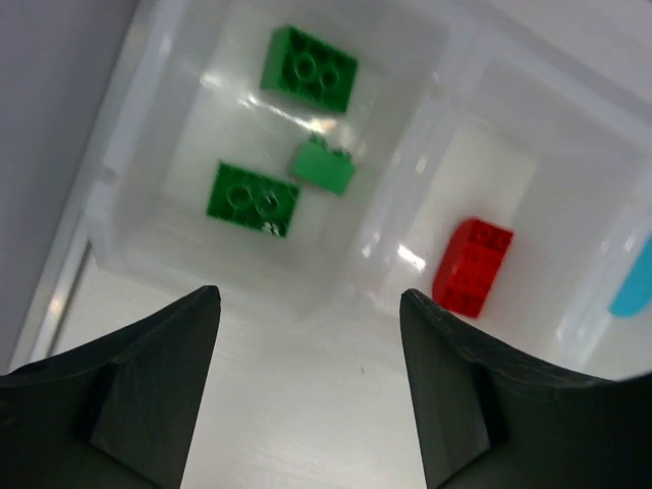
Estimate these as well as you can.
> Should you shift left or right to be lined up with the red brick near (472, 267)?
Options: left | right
right
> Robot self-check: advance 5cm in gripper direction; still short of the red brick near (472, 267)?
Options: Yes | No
Yes
